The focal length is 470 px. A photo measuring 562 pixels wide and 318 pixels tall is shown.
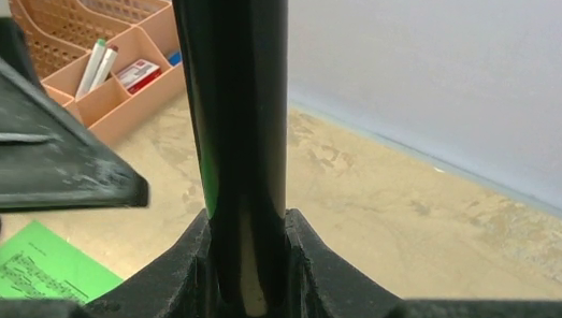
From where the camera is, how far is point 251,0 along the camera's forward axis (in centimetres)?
7.2

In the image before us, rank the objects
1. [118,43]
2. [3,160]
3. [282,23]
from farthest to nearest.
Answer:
[118,43] → [3,160] → [282,23]

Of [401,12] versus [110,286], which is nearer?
[110,286]

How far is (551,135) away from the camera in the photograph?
49.7 centimetres

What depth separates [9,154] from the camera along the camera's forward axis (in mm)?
157

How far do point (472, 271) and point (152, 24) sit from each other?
50.9 centimetres

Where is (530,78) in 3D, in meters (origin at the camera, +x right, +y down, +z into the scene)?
(0.248, -0.080, 0.479)

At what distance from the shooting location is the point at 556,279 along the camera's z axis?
1.465 feet

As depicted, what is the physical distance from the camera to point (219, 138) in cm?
8.7

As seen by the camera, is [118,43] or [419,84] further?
[118,43]

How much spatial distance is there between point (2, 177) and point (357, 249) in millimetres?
369

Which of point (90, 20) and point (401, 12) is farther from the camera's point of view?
point (90, 20)

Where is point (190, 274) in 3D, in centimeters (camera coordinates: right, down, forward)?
(-1.8, 2.3, 9.1)

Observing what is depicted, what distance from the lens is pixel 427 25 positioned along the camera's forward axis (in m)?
0.511

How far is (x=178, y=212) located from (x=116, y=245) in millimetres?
74

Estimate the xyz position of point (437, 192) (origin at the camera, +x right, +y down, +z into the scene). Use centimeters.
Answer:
(17.3, 3.8, 52.8)

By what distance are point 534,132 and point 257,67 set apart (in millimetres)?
505

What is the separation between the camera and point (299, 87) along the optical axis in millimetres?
660

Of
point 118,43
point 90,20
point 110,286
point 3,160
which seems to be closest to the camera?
point 3,160

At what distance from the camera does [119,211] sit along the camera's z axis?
504 mm

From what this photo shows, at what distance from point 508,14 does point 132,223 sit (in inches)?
16.97

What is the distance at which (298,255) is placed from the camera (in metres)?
0.104

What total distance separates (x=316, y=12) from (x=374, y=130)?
0.552 feet
